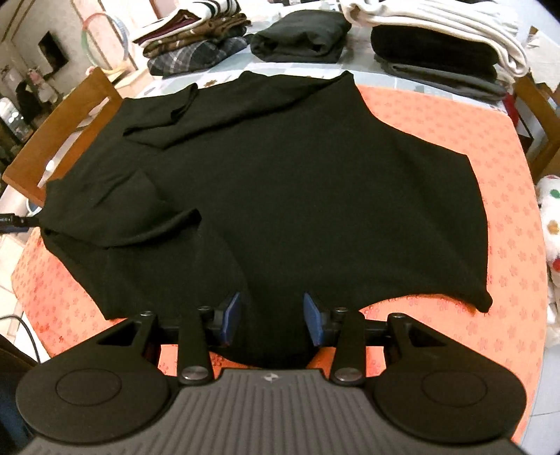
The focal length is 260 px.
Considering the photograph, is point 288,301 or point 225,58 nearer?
point 288,301

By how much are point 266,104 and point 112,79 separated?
9.812 ft

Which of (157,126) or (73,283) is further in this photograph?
(157,126)

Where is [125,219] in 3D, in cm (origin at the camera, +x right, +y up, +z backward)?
(-18.7, 2.1, -29.0)

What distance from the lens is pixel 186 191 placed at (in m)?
0.289

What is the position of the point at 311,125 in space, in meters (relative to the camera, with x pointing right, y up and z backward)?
(0.045, 0.135, -0.297)

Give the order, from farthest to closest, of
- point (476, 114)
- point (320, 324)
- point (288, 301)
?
point (476, 114)
point (288, 301)
point (320, 324)

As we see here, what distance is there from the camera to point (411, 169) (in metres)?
0.232

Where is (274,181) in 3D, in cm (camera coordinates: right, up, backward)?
(0.0, 5.7, -26.6)

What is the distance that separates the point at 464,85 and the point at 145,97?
24.81 inches

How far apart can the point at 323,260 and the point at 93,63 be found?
12.394ft

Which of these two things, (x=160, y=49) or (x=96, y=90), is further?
(x=96, y=90)

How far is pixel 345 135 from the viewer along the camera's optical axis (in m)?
0.276

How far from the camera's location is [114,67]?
2206 mm

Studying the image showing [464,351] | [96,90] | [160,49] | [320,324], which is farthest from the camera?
[96,90]

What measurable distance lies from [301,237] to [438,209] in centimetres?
13.1

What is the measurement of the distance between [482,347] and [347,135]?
258mm

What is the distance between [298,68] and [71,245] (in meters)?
0.481

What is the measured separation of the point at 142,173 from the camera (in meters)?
0.329

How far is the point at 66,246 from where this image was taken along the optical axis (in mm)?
302

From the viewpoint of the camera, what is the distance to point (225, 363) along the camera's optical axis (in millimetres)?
190

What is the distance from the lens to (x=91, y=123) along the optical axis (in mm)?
566

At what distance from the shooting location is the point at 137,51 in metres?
1.998
